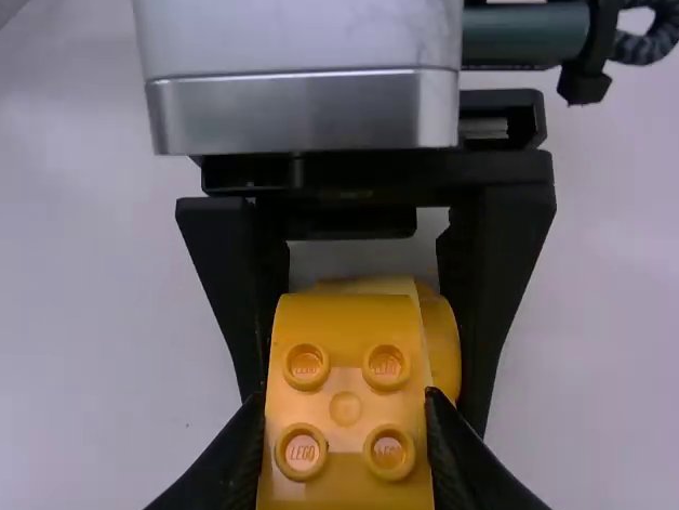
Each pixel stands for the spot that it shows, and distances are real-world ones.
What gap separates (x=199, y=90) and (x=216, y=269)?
0.06m

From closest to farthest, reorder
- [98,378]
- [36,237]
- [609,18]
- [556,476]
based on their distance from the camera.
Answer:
[609,18] < [556,476] < [98,378] < [36,237]

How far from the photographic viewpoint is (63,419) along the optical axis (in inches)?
5.76

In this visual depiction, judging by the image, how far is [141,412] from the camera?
14.7 cm

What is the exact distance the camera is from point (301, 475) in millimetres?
76

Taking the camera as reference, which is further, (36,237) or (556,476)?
(36,237)

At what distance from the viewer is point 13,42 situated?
1.044ft

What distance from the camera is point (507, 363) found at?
0.15 meters

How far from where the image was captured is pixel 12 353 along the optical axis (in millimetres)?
163

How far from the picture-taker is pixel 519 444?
0.14 metres

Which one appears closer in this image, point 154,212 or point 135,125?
point 154,212

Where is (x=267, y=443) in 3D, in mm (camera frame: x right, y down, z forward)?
(-14, 37, 82)

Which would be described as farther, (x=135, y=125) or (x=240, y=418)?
(x=135, y=125)

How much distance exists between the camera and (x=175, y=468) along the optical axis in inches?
5.33

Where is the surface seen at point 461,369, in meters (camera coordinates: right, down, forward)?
(0.036, 0.034, 0.123)

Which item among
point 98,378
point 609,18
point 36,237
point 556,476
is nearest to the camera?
point 609,18

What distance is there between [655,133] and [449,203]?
0.19m

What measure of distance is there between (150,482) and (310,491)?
8.4 centimetres

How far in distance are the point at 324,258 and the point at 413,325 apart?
0.307ft

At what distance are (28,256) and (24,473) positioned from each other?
9.8 centimetres

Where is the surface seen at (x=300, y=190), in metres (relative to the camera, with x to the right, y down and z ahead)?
(-0.010, -0.017, 0.110)

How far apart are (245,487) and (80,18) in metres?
0.40

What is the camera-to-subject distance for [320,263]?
0.604 feet
